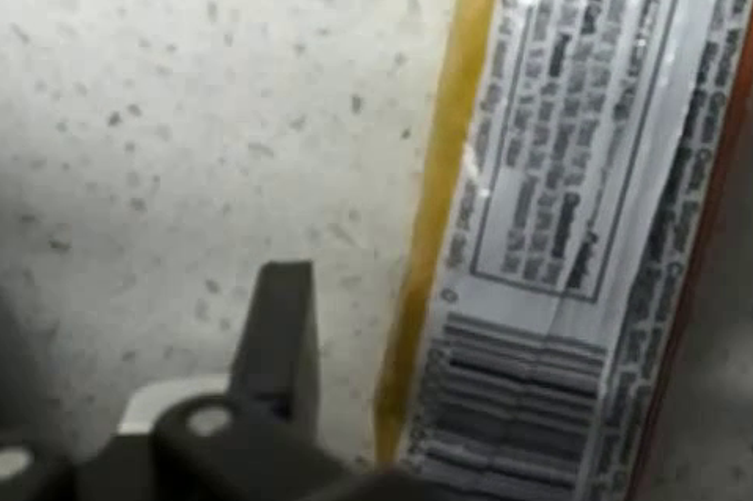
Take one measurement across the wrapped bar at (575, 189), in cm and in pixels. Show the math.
Physical size ≈ 4.1 cm
Endpoints: (424, 159), (711, 216)
Size in pixels = sqrt((711 - 424)^2 + (216 - 159)^2) = 293 px
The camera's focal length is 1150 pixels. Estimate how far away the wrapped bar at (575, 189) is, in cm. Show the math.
Depth = focal length * physical size / size in pixels = 1150 * 4.1 / 293 = 16.1 cm
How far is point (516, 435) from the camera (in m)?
0.16
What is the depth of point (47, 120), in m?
0.18
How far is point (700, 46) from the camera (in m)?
0.15
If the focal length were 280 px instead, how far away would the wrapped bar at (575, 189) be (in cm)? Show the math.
Depth = focal length * physical size / size in pixels = 280 * 4.1 / 293 = 3.9 cm
